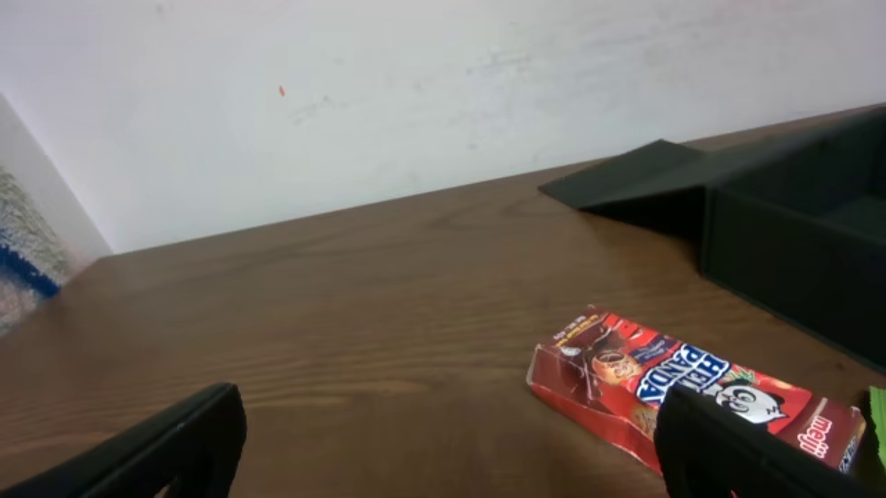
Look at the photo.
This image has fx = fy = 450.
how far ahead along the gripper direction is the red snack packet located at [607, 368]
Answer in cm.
11.7 cm
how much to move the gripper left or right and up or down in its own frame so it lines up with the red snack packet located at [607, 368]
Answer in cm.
8.6 cm to the right, 9.1 cm down
